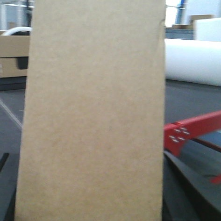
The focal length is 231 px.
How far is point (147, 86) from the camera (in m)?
0.08
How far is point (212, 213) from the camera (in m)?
0.07
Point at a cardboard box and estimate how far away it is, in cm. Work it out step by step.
Location: (91, 93)
Endpoints: (24, 110), (164, 113)
Apparent size = sqrt((164 - 24)^2 + (113 - 110)^2) = 140 px
True size ≈ 5.1 cm
Depth = focal length * true size / apparent size = 231 * 5.1 / 140 = 8.4 cm
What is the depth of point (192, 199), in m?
0.08
